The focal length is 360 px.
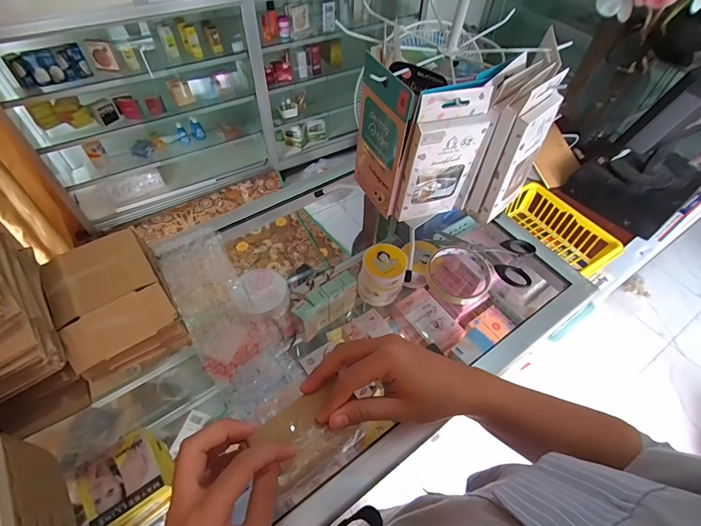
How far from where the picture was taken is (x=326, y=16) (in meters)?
1.657

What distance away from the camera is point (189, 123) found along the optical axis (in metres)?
1.727

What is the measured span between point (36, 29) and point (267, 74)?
823 millimetres

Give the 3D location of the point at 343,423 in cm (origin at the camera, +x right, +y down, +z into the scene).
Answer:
(-0.6, 13.5, 29.1)

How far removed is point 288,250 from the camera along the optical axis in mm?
1771

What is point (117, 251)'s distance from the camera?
0.399 meters

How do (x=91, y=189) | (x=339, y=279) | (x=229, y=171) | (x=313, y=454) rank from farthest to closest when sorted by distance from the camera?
(x=229, y=171) > (x=91, y=189) > (x=339, y=279) > (x=313, y=454)

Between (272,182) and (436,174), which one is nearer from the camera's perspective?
(436,174)

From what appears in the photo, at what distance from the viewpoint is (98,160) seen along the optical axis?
1549 millimetres

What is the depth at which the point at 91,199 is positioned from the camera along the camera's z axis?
5.493 feet

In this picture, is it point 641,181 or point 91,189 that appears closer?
point 641,181

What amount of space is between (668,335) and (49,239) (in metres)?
2.385

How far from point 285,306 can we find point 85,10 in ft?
4.420

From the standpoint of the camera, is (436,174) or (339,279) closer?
(436,174)

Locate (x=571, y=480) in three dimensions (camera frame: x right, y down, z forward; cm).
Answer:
(15.0, 14.8, 23.2)

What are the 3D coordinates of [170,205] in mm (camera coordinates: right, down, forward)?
(-880, -278, 1774)

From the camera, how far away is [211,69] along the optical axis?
5.203 feet

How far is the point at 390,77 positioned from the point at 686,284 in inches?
79.66

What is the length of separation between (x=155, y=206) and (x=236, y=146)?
586mm

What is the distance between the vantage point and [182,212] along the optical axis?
176.7 cm

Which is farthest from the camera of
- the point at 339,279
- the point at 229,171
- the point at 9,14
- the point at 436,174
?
the point at 229,171

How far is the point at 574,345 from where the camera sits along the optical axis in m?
1.762
